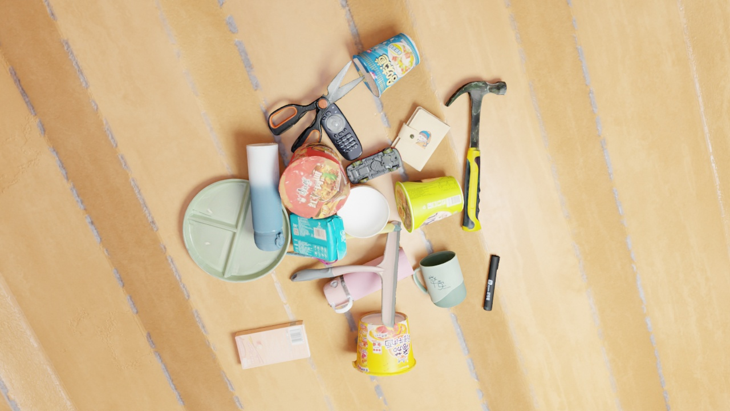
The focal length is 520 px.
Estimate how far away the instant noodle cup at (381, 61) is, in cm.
104.5
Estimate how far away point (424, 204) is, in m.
1.05
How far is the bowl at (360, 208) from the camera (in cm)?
111.9
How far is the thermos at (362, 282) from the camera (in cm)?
114.5
